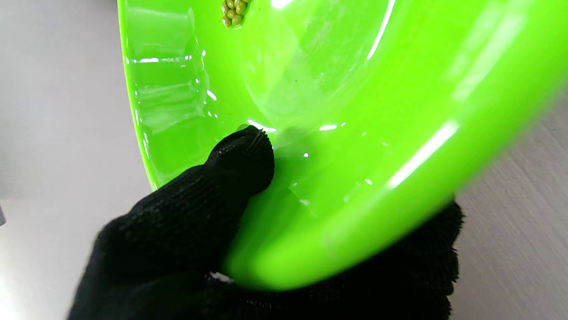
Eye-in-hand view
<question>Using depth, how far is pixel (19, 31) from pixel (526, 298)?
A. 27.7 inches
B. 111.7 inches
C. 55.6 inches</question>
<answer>A.</answer>
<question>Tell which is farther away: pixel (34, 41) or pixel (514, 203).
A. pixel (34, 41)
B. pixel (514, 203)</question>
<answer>A.</answer>
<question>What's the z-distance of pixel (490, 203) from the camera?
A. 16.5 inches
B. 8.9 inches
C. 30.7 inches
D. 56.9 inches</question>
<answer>B.</answer>
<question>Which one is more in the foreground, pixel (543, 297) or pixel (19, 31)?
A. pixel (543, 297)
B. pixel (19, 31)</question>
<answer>A.</answer>
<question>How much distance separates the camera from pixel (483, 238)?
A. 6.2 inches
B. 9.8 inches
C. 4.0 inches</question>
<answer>B.</answer>
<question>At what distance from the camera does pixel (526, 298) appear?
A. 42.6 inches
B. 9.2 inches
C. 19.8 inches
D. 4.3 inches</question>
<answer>B.</answer>
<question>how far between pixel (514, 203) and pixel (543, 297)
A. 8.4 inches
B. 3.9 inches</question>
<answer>B.</answer>
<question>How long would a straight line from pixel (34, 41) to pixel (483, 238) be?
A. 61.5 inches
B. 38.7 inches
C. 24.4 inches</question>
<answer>C.</answer>
